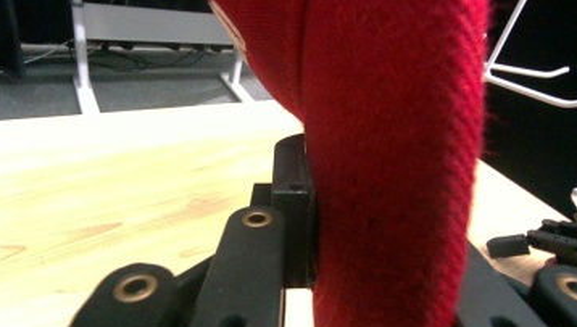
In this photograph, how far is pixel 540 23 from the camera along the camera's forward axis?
1143 millimetres

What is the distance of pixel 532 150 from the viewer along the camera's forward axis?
1.201 metres

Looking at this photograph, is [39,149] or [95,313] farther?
[39,149]

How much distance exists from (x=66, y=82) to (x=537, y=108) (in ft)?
6.153

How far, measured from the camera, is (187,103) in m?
1.647

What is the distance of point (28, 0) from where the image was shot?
60.26 inches

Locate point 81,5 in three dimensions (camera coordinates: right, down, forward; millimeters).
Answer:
(-785, -599, 1297)

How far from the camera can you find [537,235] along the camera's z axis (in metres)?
0.376

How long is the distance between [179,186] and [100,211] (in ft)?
0.263

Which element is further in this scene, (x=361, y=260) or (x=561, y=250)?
(x=561, y=250)

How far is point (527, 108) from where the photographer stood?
120.3cm

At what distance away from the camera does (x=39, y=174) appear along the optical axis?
1.104 ft

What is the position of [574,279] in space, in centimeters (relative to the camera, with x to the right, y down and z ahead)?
(4.9, 2.0, 6.1)

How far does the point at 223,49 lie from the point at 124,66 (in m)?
0.648

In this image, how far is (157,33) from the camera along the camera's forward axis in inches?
61.09

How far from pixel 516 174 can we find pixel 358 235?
142.8 centimetres

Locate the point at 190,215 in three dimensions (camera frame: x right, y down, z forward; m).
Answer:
(-0.096, 0.050, 0.345)

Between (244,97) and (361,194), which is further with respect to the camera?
(244,97)

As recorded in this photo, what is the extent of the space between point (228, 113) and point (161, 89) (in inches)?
52.02

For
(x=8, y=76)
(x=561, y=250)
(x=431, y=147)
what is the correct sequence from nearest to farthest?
(x=431, y=147) → (x=561, y=250) → (x=8, y=76)

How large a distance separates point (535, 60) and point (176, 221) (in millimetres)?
1327

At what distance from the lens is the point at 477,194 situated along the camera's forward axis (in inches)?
20.20

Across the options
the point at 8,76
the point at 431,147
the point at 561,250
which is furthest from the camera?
the point at 8,76
